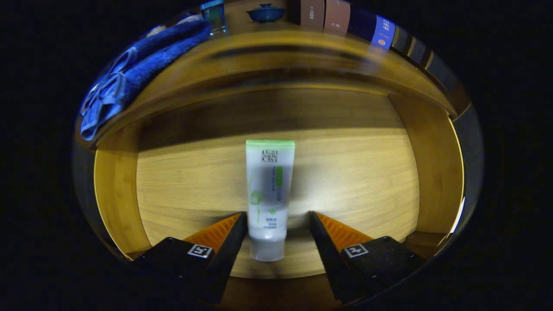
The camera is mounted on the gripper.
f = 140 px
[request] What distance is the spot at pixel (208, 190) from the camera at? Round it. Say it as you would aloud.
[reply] Fifteen centimetres.
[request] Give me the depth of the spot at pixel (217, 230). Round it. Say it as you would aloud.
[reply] Ten centimetres.
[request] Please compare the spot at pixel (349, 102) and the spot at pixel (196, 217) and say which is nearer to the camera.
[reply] The spot at pixel (196, 217).
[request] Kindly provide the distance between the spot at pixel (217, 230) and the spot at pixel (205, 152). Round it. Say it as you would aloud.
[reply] Eleven centimetres.
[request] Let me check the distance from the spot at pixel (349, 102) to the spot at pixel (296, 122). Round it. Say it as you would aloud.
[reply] Ten centimetres.
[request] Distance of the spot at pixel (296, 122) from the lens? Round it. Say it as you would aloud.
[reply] Seventeen centimetres.
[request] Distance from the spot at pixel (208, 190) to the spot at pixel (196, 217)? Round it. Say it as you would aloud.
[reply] Five centimetres.
